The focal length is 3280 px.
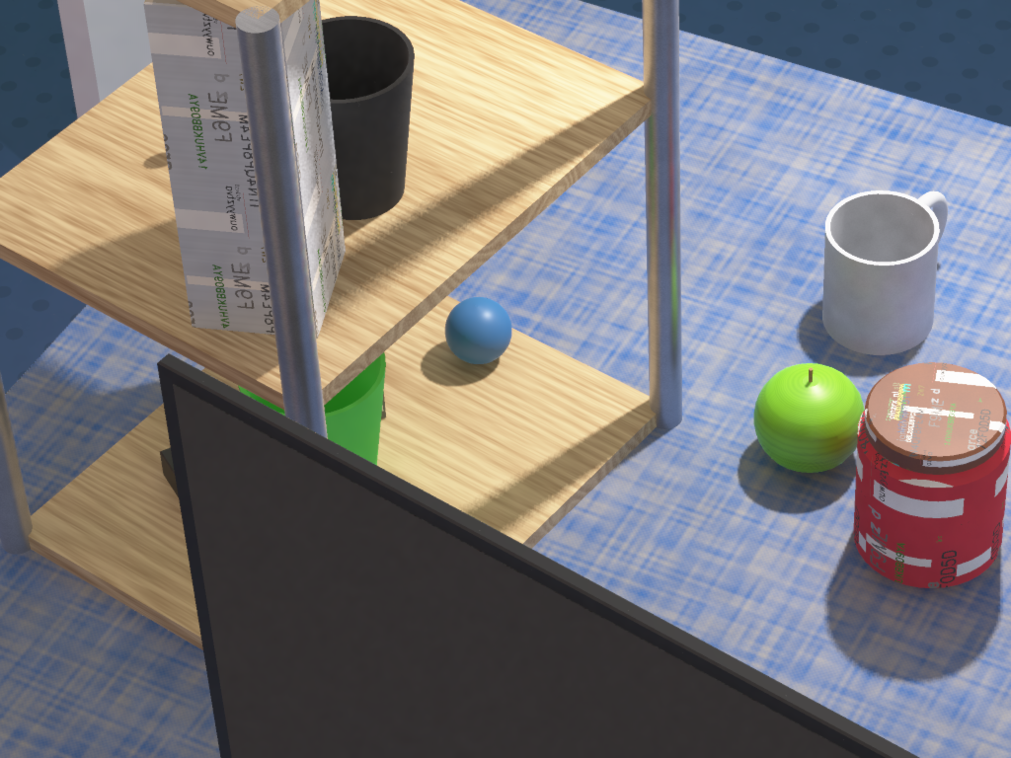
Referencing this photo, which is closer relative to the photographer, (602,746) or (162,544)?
(602,746)

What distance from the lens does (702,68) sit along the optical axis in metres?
2.319

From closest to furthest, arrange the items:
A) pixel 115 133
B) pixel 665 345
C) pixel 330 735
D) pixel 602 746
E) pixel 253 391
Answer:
1. pixel 602 746
2. pixel 330 735
3. pixel 253 391
4. pixel 115 133
5. pixel 665 345

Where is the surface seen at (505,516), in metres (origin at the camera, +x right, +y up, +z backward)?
(0.000, -0.084, -1.995)

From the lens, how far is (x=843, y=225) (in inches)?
82.80

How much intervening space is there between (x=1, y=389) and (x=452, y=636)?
1.794ft

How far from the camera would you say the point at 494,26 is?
6.346 ft

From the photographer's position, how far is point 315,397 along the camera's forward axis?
1.695 metres

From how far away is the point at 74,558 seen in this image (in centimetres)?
198.6

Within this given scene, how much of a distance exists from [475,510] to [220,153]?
0.407 m

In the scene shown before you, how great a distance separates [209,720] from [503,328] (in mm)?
331

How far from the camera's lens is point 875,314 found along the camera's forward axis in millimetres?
2076

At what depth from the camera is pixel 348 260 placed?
5.873 ft

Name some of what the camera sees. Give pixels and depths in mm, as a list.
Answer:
- box (227, 165): 1670 mm
- mug (882, 269): 2049 mm

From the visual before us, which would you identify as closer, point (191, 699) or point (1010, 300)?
point (191, 699)

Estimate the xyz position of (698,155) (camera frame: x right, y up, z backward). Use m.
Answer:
(0.132, 0.153, -2.251)

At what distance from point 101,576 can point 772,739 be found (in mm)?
723

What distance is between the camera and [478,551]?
140.2 centimetres
